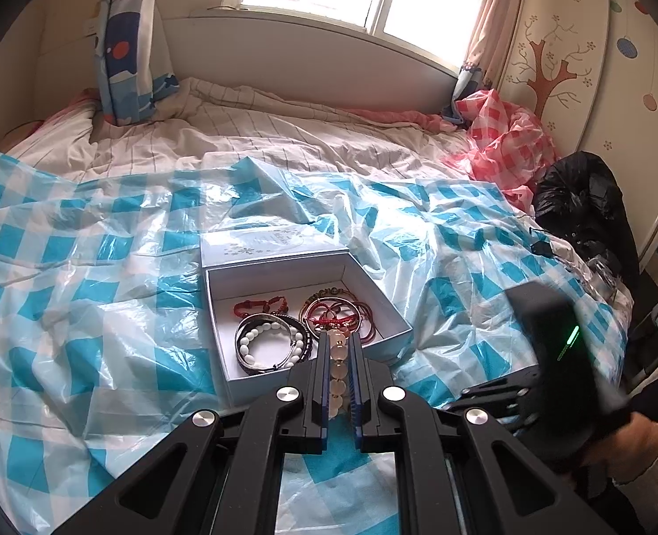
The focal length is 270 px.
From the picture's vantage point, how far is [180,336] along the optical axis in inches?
9.47

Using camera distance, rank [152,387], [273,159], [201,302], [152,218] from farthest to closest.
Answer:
[273,159]
[152,218]
[201,302]
[152,387]

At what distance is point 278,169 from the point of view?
528 millimetres

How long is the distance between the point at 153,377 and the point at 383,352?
21.5 cm

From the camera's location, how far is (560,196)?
2.201ft

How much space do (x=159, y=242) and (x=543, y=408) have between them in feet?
1.50

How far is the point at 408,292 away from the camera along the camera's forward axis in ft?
1.12

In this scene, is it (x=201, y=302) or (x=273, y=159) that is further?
(x=273, y=159)

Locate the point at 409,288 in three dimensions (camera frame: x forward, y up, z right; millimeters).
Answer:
(344, -27, 105)

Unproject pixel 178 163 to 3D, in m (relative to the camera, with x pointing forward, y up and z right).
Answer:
(0.500, 0.230, -0.329)

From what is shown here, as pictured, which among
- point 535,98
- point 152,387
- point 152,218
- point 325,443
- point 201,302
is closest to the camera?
point 325,443

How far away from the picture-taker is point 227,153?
53.3cm

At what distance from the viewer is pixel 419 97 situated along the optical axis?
1.10 meters

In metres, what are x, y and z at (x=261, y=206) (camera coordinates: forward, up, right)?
(0.456, 0.106, -0.118)

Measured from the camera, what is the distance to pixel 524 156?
0.86 m

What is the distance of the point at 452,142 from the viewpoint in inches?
39.53

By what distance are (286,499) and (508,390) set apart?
0.19m

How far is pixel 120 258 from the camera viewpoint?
0.30 m

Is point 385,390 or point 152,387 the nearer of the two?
point 385,390

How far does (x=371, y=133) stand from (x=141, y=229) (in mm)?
857

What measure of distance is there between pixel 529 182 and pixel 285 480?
4.013 feet

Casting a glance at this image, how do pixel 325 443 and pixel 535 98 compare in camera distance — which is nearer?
pixel 325 443
